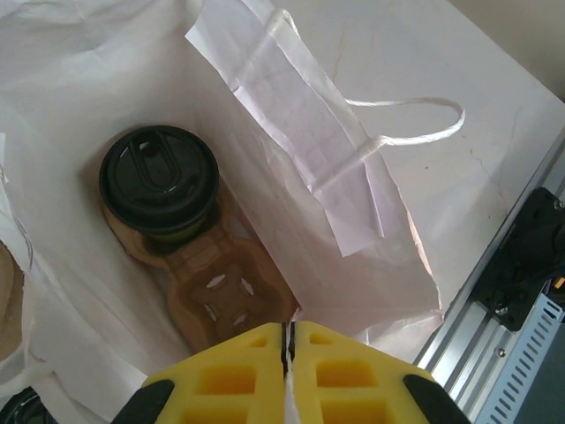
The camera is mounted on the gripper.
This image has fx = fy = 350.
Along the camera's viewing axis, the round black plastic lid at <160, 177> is 10 inches out.
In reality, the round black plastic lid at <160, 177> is 3 inches wide.
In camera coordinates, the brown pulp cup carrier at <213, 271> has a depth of 14 inches.
